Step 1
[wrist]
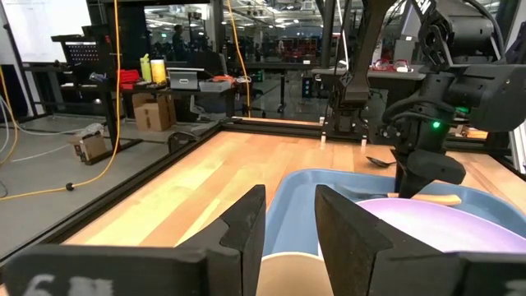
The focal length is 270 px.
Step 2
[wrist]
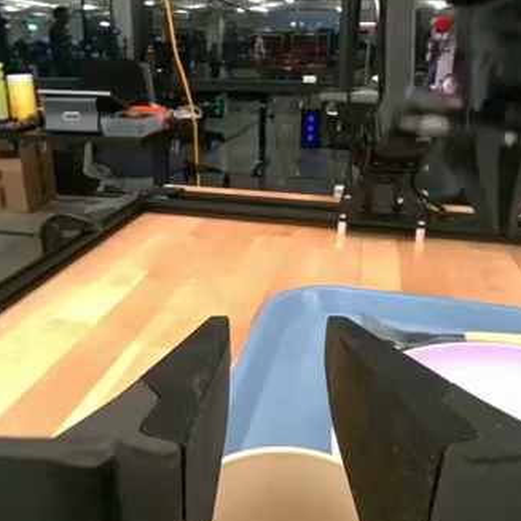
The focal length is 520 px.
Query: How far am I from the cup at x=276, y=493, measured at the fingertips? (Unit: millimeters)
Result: 111 mm.
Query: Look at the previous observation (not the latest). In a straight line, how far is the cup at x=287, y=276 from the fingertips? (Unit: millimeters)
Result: 110 mm.
